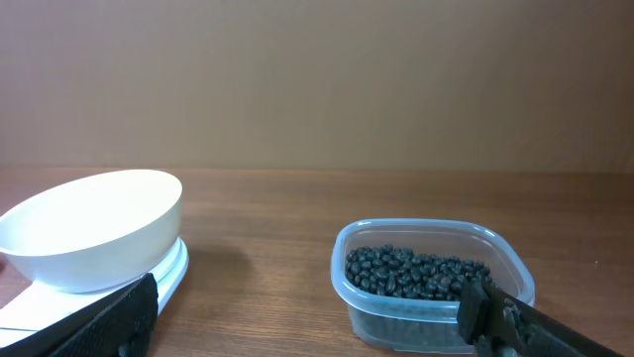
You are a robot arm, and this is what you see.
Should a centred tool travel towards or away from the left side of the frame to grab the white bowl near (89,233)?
towards
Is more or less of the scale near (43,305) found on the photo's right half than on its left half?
less
